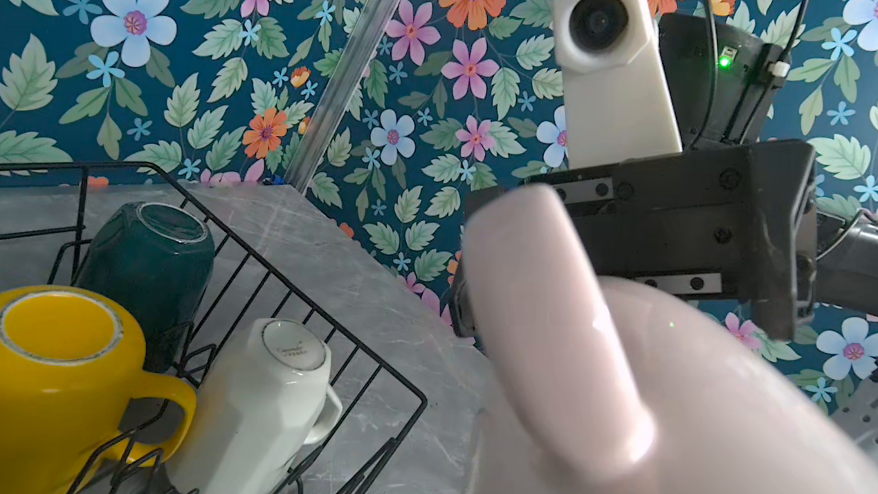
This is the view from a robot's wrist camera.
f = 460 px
Q1. Does dragging the dark green mug near <150, 252> leftward take it away from the middle of the image?
A1. Yes.

Q2. After trading the spots of the yellow mug near <39, 379> and the white mug near <270, 405>, which way would the yellow mug near <39, 379> have moved in the picture, left or right?
A2. Right.

Q3. If you cut the photo in half but wanted to keep the dark green mug near <150, 252>, which half would you throw away, left or right?
A3. Right.

Q4. Printing this photo line by line beginning at the top, would the dark green mug near <150, 252> start printing earlier than the yellow mug near <39, 379>?
A4. Yes.

Q5. Does the right half of the photo contain more or less of the yellow mug near <39, 379> than the left half?
A5. Less.

